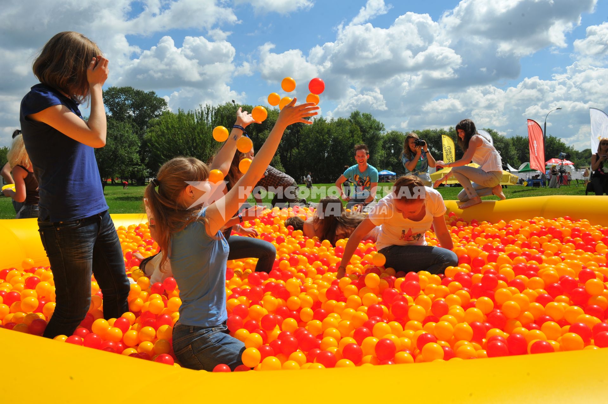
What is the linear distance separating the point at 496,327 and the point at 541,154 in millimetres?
19654

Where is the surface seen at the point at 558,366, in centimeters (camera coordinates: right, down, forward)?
(84, 54, 130)

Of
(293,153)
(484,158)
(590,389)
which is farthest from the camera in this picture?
(293,153)

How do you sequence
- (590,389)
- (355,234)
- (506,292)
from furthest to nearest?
(355,234) → (506,292) → (590,389)

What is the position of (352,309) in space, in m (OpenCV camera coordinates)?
(0.30, 0.67, 2.47)

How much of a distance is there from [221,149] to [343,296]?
140 cm

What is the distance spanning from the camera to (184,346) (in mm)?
1902

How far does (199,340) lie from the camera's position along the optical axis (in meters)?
1.89

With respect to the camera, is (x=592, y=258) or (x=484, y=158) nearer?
(x=592, y=258)

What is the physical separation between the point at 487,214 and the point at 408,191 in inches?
145

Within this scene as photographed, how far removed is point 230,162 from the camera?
112 inches

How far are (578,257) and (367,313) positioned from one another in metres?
2.26

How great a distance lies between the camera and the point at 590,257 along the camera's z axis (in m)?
3.47

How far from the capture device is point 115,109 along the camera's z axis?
56.1 m

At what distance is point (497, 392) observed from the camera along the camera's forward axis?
119 cm

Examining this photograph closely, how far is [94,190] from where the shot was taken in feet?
6.98

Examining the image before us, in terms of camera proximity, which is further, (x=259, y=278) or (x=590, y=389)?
(x=259, y=278)

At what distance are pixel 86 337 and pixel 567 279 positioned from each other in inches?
119

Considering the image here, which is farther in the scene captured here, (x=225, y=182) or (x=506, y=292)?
(x=225, y=182)

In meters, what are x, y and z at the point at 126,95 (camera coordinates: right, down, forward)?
(-25.43, -15.31, 56.56)

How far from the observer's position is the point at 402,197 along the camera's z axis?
9.58 feet

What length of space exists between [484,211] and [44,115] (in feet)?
18.9

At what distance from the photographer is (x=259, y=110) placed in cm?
264
